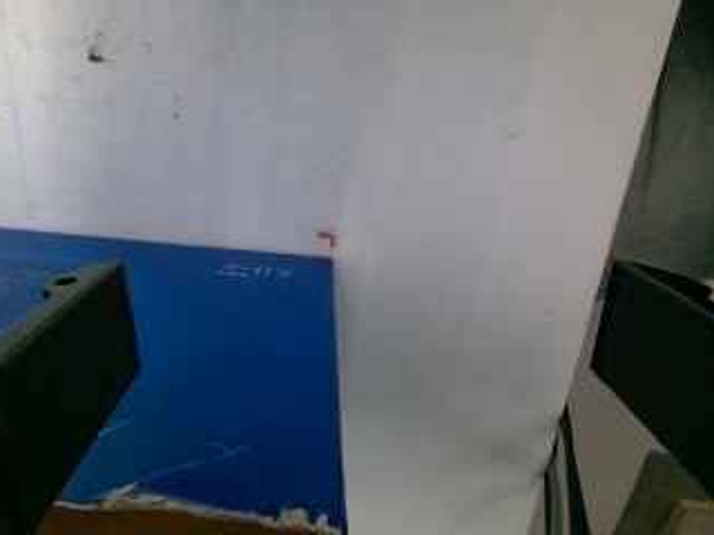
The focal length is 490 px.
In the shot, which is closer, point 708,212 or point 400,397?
point 400,397

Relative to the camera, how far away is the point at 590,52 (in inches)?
8.88

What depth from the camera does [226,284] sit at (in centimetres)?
20.1

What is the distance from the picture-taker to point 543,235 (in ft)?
0.829

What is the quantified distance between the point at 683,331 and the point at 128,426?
116 millimetres

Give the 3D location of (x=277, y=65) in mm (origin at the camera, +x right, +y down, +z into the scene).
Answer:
(-36, -92, 217)

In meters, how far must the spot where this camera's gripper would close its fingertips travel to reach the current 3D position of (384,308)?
0.147

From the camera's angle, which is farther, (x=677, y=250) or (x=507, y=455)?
(x=677, y=250)

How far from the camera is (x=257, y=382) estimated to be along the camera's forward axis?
0.138 meters

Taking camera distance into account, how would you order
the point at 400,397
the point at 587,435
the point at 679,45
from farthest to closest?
the point at 587,435 → the point at 679,45 → the point at 400,397

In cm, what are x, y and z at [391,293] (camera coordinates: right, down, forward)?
(1.8, 1.3, 25.7)

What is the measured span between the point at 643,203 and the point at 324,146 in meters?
0.253

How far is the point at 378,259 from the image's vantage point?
9.87 inches

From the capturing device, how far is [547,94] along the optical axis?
9.07 inches

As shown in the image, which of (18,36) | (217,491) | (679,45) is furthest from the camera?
(679,45)

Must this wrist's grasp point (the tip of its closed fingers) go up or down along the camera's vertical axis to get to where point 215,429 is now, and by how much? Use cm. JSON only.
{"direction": "down", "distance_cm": 3.3}

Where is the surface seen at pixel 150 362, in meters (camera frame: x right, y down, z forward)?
(-0.062, 0.028, 0.141)

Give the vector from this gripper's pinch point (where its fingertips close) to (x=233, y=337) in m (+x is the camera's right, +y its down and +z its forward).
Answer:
(-0.043, 0.016, 0.046)

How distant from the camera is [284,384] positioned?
0.458 feet

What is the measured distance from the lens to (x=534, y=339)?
0.272 m

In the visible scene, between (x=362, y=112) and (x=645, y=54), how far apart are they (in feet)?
0.428

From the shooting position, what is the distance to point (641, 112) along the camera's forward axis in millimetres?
236

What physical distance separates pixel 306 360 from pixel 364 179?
112mm

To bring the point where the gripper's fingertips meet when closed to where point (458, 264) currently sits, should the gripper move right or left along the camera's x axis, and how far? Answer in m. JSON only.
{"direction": "right", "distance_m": 0.051}

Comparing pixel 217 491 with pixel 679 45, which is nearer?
pixel 217 491

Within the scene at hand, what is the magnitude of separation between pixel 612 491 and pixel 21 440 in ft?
4.239

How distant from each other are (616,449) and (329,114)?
110.6 centimetres
